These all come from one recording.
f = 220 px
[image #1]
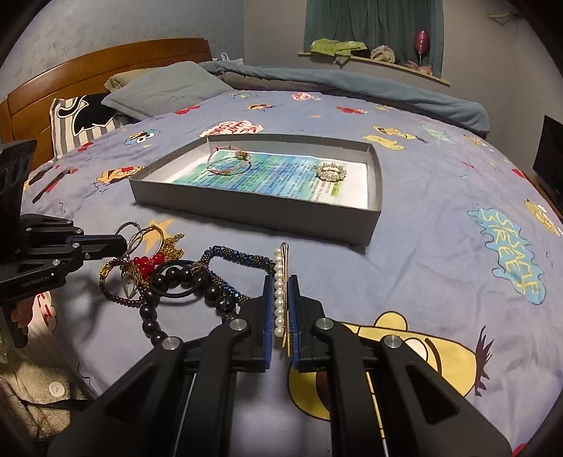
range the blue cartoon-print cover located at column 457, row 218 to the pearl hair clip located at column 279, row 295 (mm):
243
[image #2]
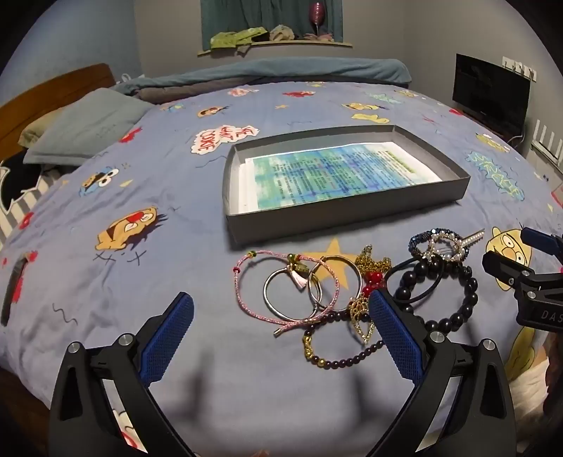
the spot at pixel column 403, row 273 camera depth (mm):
170
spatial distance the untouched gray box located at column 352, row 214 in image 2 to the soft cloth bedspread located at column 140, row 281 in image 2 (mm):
217
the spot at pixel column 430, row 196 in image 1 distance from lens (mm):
236
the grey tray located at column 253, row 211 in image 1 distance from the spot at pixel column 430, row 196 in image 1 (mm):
232
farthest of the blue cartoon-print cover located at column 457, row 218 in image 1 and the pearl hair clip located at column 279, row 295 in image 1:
blue cartoon-print cover
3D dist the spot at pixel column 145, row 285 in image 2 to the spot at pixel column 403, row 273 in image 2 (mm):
240
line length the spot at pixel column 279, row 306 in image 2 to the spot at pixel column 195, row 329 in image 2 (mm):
70
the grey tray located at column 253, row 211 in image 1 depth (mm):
187
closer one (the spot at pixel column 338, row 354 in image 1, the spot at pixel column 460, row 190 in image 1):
spot at pixel column 338, row 354 in image 1
